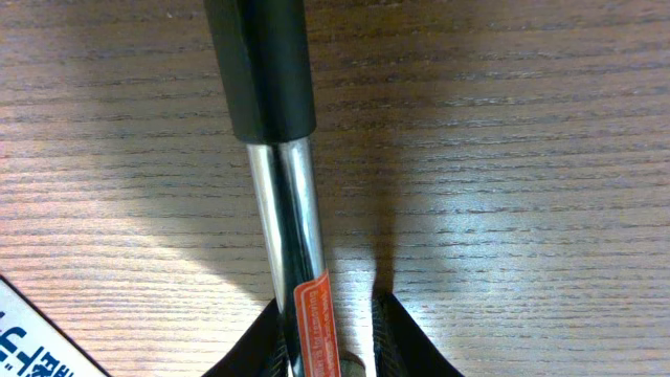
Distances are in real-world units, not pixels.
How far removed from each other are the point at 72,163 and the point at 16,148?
13 mm

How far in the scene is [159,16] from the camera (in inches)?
2.49

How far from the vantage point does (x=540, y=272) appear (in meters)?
0.092

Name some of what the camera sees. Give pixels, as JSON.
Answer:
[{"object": "blue-and-white box", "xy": [25, 346]}]

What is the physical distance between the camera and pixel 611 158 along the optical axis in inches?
2.93

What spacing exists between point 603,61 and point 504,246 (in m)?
0.047

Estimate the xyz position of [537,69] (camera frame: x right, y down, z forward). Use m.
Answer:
(0.039, -0.023, 0.066)

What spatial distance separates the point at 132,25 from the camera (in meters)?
0.064

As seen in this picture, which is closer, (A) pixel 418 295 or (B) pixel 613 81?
(B) pixel 613 81

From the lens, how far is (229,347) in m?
0.116

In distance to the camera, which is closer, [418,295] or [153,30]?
[153,30]

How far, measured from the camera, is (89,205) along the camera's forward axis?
3.43 inches

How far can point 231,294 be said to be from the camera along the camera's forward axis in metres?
0.102

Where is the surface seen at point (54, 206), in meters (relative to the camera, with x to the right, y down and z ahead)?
(-0.074, 0.005, 0.088)

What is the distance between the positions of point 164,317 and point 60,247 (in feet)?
0.120

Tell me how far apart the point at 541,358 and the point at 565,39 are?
3.99 inches

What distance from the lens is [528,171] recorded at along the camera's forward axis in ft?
0.252
